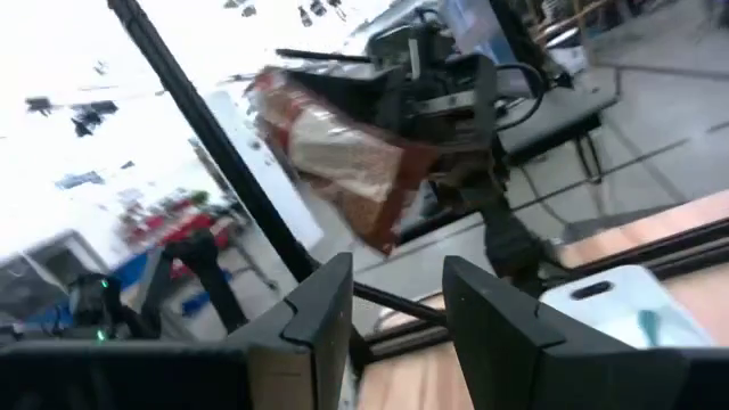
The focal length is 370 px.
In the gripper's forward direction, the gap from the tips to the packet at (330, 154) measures 9.5 cm.
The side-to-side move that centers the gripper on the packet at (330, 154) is 2.9 cm to the left.
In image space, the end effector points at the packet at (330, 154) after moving up.
